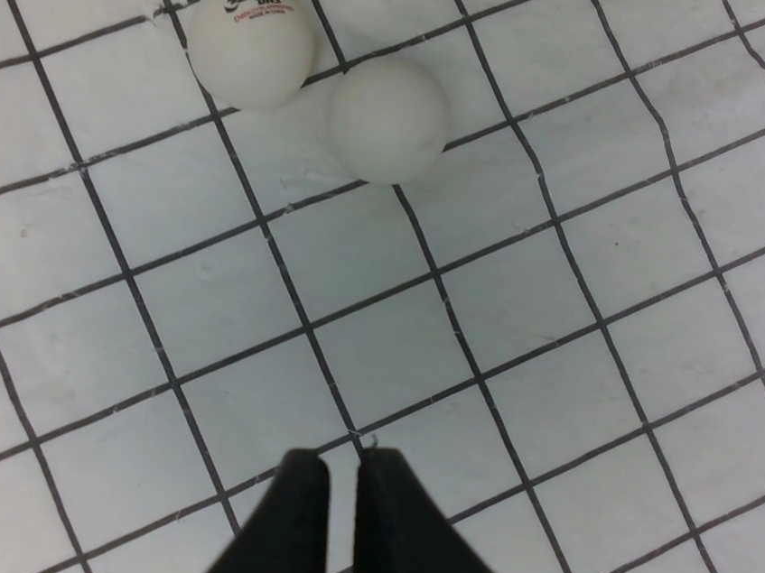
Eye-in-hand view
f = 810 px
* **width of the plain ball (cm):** 4
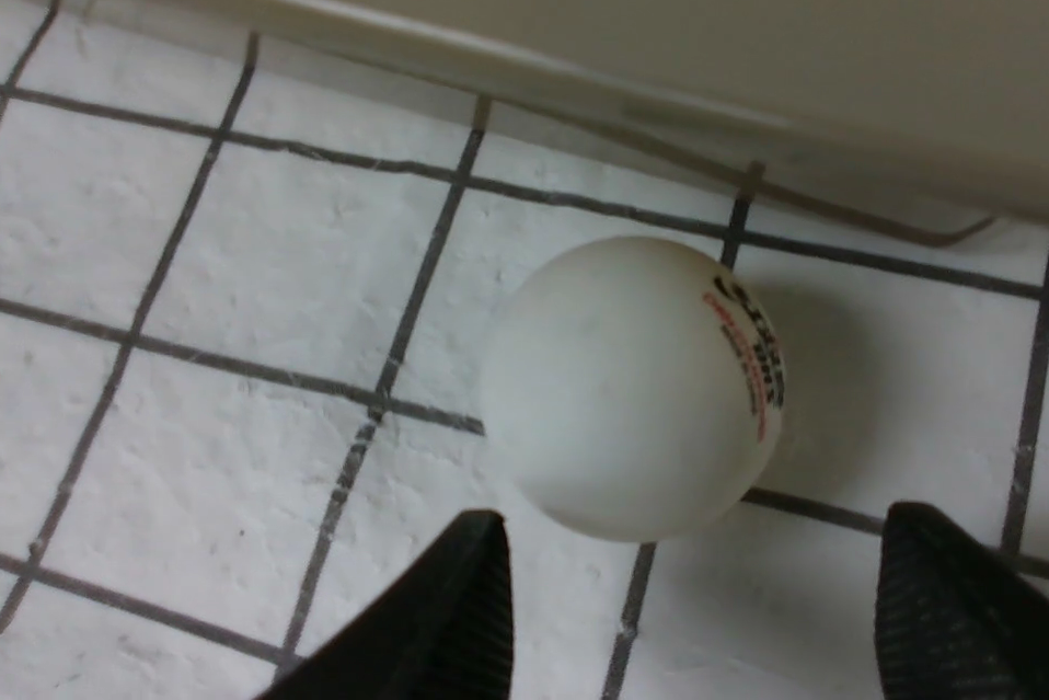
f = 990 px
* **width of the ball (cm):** 4
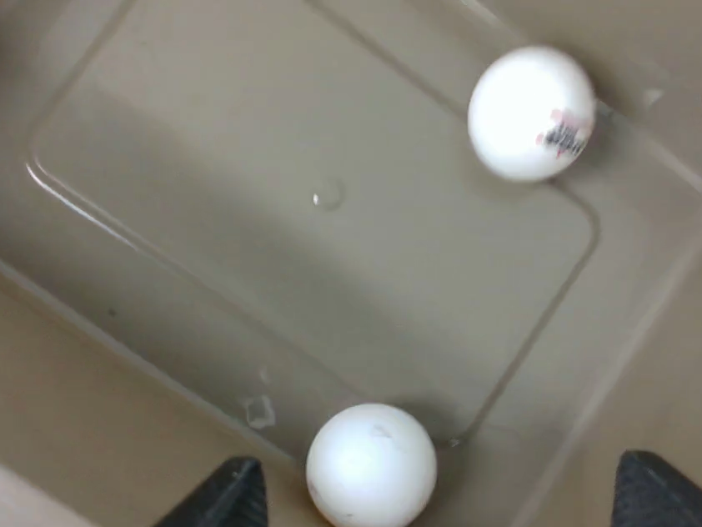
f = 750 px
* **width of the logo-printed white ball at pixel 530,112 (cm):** 4
